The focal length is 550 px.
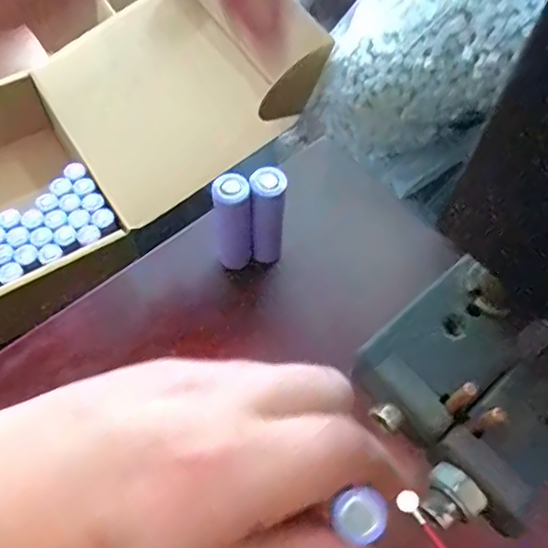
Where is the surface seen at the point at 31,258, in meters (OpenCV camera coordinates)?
(-0.145, -0.009, 0.332)

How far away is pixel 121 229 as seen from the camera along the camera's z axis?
0.341m

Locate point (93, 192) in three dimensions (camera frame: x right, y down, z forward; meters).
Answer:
(-0.117, -0.053, 0.358)

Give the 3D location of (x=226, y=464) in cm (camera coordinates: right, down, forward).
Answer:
(-1.2, 4.8, 13.8)

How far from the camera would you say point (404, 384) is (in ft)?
0.458

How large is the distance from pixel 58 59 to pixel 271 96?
0.187m

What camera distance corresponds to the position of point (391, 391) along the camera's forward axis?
14.1 centimetres

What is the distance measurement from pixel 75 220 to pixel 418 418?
0.898 feet

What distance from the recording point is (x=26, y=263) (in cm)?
33.1

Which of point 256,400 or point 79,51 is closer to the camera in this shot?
point 256,400

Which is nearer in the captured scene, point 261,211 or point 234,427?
point 234,427

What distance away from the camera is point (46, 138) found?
0.452 metres

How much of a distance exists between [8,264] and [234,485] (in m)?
0.250

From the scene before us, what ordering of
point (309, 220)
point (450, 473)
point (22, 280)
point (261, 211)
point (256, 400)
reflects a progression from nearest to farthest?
point (450, 473)
point (256, 400)
point (261, 211)
point (22, 280)
point (309, 220)

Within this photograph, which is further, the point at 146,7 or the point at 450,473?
the point at 146,7

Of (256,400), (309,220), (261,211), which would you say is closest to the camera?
(256,400)

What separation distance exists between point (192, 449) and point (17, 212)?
26.2 cm

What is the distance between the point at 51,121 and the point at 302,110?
220 mm

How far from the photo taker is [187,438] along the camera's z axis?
0.468ft

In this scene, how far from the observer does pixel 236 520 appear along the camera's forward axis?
0.458 ft

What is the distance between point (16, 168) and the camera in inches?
18.25

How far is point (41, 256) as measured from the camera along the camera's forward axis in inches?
13.07

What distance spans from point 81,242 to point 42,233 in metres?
0.026
